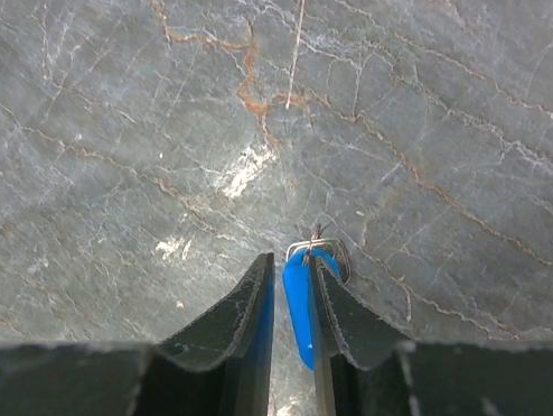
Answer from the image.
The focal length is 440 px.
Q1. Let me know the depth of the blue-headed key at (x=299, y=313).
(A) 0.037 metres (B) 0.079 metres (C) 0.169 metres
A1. (C) 0.169 metres

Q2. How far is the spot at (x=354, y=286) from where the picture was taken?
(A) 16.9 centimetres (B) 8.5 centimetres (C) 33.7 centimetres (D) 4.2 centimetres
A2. (A) 16.9 centimetres

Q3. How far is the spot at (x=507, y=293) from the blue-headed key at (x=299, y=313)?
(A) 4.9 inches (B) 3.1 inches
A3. (B) 3.1 inches

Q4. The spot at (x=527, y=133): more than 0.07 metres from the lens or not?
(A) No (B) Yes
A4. (B) Yes

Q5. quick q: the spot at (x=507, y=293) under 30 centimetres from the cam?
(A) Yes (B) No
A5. (A) Yes

